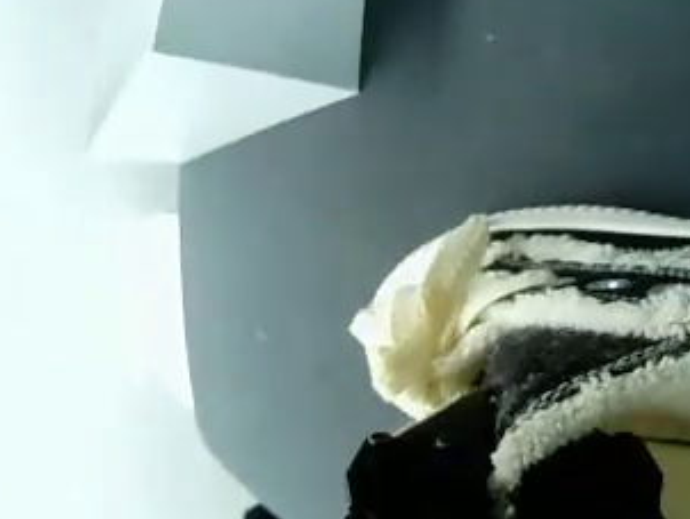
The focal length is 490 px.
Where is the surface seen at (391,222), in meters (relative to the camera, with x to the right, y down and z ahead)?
(0.028, -0.021, 0.285)

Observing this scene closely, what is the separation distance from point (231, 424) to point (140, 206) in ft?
3.315

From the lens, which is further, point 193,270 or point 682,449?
point 193,270

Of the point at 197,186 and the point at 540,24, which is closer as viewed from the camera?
the point at 540,24

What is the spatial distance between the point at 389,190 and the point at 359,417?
0.155 m

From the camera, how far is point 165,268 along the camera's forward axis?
4.600ft

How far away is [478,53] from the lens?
0.229 meters

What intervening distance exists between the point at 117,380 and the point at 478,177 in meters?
1.360

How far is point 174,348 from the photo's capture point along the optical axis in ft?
4.669

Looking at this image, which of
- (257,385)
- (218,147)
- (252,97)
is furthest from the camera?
(218,147)

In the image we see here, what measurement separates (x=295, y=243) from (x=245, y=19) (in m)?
0.174

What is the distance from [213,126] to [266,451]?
0.306 metres

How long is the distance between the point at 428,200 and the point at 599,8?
0.441ft

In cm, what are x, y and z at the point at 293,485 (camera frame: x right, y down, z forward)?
(-6.1, 21.1, 42.5)

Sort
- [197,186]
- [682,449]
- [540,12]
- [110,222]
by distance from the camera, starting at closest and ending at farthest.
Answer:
[682,449] → [540,12] → [197,186] → [110,222]

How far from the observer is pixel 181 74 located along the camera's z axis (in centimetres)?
25.8

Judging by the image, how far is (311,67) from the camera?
11.10 inches

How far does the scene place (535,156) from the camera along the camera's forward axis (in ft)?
0.672

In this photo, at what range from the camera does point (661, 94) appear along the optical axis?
15.4cm

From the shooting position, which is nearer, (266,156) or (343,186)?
(343,186)

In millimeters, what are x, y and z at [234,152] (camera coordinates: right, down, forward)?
(-114, -102, 467)

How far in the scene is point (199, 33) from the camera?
0.234m

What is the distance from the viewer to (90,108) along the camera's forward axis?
0.521 meters
